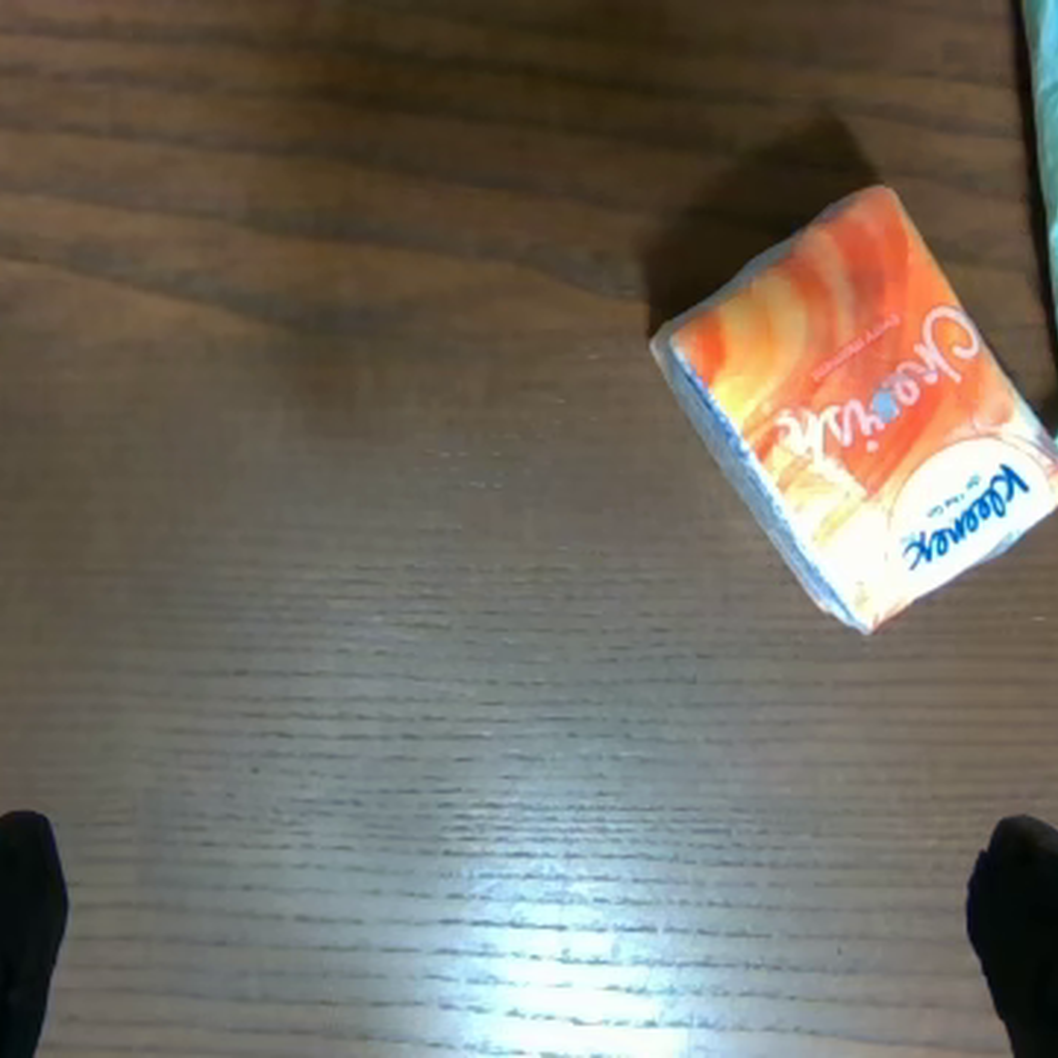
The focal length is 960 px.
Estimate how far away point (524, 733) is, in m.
0.220
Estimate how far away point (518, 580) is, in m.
0.215
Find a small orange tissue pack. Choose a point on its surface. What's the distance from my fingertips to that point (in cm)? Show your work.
Where the fingertips would meet: at (507, 869), depth ≈ 9.5 cm
Small orange tissue pack: at (859, 412), depth ≈ 18.0 cm
Forward = object depth - fingertip depth = 18.0 - 9.5 = 8.5 cm
Right of the fingertips ≈ 6.5 cm
Down from the fingertips ≈ -5.6 cm
Total distance = √(forward² + right² + down²) = √(8.5² + 6.5² + (-5.6)²) = 12.1 cm
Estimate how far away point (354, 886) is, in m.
0.224
